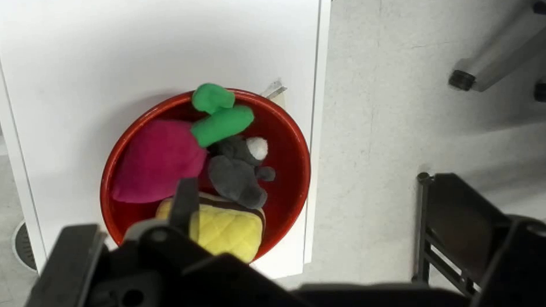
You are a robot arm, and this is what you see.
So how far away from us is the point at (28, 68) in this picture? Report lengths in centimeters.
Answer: About 28.4 centimeters.
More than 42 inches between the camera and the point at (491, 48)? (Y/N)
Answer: Y.
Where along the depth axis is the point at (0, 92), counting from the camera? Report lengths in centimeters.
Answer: About 28.3 centimeters.
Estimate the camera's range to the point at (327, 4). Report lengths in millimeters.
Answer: About 339 millimeters.
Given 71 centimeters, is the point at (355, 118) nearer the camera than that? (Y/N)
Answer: N.
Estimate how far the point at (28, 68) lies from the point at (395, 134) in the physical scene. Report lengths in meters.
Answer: About 1.370 meters.
